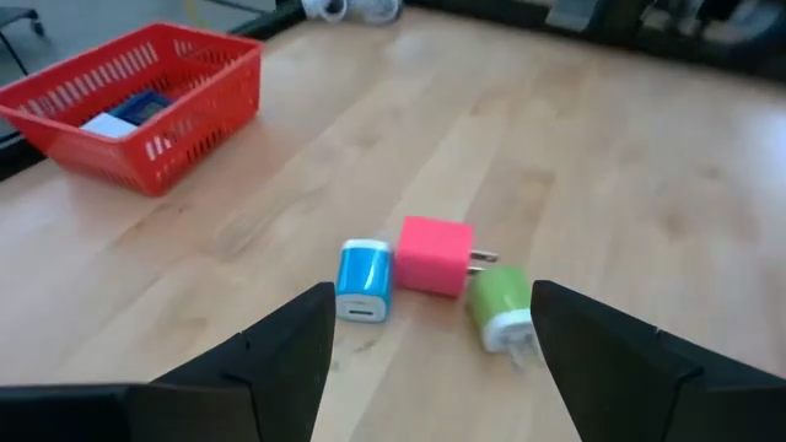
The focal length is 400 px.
breadth of the blue charger located at column 364, row 269: 2.7 centimeters
the blue charger located at column 364, row 269 major axis length: 4.3 centimeters
the pink plug adapter located at column 435, row 253 ↔ the blue charger located at column 364, row 269 distance: 4.1 centimeters
the pink plug adapter depth (from camera): 21.7 centimeters
depth reading for the blue charger located at column 364, row 269: 20.4 centimeters
